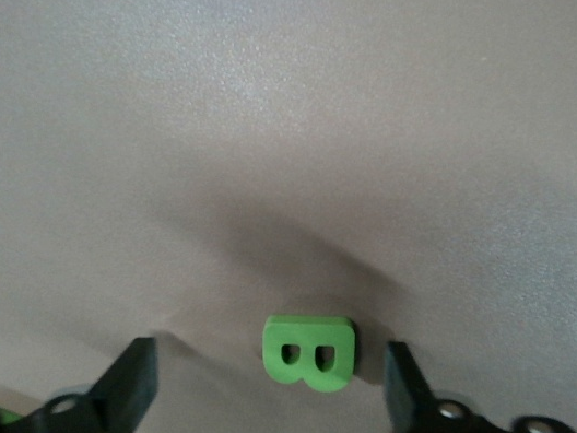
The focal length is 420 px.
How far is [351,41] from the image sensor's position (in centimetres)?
13.4

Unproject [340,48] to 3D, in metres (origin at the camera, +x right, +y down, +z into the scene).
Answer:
(0.017, -0.054, 0.134)

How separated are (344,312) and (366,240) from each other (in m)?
0.027

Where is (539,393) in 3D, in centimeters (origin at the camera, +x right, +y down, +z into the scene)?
(8.9, 6.3, 15.0)

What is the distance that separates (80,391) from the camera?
16.4 cm

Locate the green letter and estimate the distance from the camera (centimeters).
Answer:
(310, 352), 14.6 centimeters

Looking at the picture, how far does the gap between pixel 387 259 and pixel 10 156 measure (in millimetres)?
137

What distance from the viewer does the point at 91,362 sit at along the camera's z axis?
0.530ft

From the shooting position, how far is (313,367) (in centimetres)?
14.7

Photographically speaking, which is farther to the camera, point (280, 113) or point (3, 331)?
point (3, 331)

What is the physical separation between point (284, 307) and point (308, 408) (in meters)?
0.040

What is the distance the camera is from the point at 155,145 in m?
0.145

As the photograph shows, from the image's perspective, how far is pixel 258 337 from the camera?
15.5cm

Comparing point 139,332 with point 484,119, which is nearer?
point 484,119

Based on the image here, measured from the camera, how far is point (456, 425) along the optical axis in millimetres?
101

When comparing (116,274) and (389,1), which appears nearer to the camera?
(389,1)

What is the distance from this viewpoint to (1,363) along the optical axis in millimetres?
165

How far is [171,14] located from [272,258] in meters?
0.088
